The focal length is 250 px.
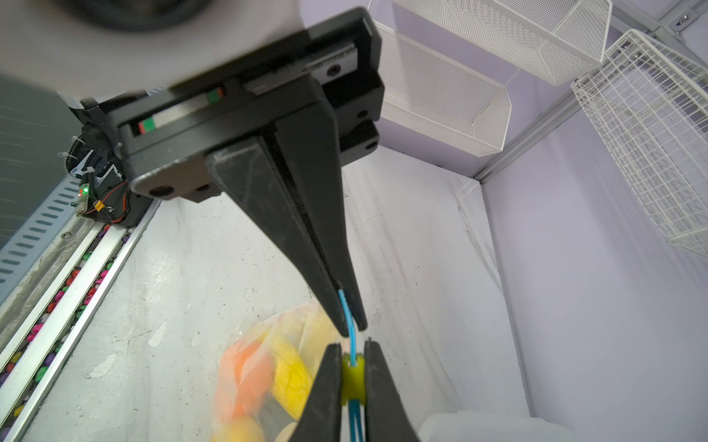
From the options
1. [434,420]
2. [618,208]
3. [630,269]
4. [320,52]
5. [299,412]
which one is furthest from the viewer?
[618,208]

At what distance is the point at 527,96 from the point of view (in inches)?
22.16

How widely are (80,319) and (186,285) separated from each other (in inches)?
4.55

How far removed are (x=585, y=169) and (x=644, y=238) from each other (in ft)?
0.538

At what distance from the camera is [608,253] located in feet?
1.414

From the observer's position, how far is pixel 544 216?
0.556m

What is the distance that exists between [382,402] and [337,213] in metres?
0.055

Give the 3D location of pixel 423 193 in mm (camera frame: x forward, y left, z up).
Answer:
(627, -184, 48)

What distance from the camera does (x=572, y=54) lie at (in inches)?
13.54

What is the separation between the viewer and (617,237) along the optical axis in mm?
424

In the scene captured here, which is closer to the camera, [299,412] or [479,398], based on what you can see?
[299,412]

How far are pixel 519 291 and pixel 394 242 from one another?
31.1 cm

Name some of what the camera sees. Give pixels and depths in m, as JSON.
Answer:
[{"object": "light-blue zipper", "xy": [347, 309], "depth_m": 0.095}]

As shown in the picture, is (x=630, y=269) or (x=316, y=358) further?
(x=630, y=269)

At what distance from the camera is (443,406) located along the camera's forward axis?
410 mm

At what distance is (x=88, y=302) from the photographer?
32.8cm

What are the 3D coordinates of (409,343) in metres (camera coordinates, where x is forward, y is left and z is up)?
(0.440, -0.106, -0.214)

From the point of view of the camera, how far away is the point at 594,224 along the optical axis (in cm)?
46.2
